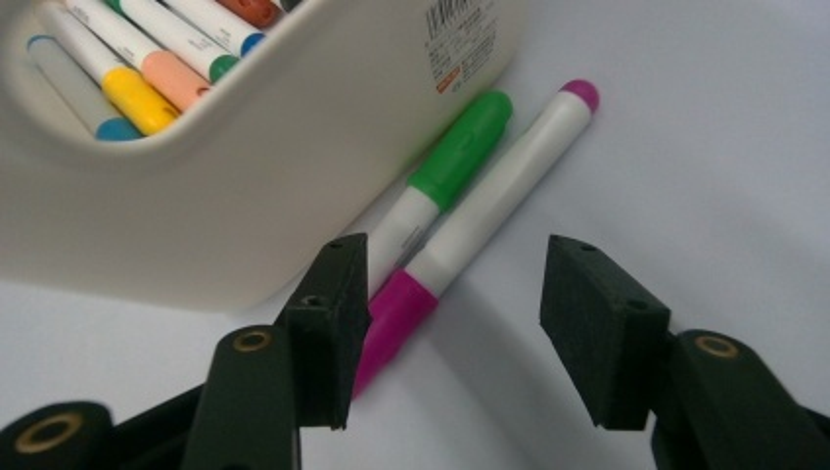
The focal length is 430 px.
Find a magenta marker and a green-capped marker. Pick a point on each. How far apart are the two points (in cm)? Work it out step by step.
Magenta marker: at (404, 302), depth: about 13.2 cm
Green-capped marker: at (437, 183), depth: about 14.2 cm
Gap in the image plane: about 4.0 cm
Depth gap = 14.2 - 13.2 = 1.0 cm
Straight-line distance = sqrt(gap in the image plane^2 + depth gap^2) = sqrt(4.0^2 + 1.0^2) = 4.1 cm
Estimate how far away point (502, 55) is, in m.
0.141
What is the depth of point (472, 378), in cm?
13.3
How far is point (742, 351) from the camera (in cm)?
6.4
